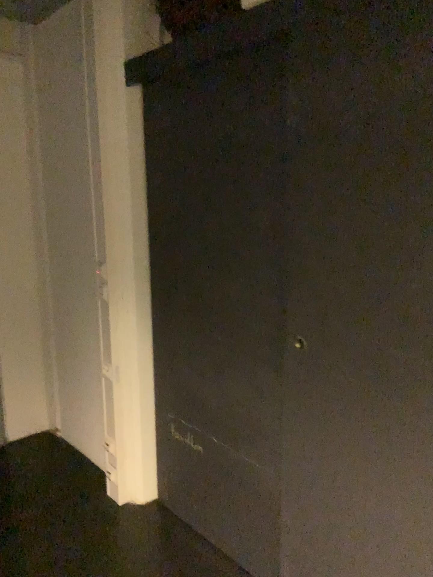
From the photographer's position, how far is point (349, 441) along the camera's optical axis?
147cm

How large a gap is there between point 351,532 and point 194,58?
173 cm

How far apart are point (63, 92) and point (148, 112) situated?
2.50 feet

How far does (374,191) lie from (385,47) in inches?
14.3

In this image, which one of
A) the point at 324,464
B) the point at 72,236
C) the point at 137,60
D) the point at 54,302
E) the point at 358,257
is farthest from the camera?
the point at 54,302

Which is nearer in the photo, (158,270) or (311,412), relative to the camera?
(311,412)

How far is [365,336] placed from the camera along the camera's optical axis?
139 cm

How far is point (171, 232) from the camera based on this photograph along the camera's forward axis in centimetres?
212

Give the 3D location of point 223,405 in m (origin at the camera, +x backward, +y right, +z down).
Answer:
(-1.98, 0.03, 0.51)

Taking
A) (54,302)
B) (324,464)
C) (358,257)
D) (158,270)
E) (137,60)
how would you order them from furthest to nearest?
1. (54,302)
2. (158,270)
3. (137,60)
4. (324,464)
5. (358,257)

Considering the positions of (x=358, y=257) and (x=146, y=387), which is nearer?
(x=358, y=257)

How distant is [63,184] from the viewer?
9.04ft

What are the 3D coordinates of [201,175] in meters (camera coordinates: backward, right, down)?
(-1.92, -0.06, -0.42)

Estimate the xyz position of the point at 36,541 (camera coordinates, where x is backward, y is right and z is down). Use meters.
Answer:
(-2.21, -0.82, 1.18)

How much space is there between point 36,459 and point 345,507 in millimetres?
2056

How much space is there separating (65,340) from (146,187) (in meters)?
1.27

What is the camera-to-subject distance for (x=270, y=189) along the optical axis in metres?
1.62

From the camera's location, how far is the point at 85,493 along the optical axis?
8.43 feet

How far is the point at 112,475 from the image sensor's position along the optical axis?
2445 millimetres

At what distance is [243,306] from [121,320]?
753 mm

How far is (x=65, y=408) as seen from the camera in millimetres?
3119

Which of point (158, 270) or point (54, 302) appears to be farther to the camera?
point (54, 302)

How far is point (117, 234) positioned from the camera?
7.40ft
